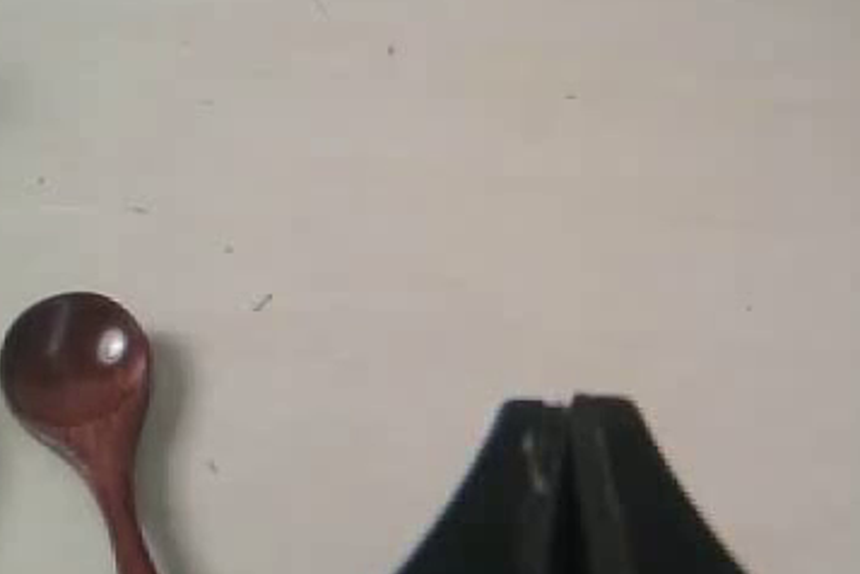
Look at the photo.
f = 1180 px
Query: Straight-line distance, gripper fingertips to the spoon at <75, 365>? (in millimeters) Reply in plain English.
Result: Close to 267 millimeters.
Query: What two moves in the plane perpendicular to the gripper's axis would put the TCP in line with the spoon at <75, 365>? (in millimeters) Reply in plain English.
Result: It's 141 millimeters left and 102 millimeters down.
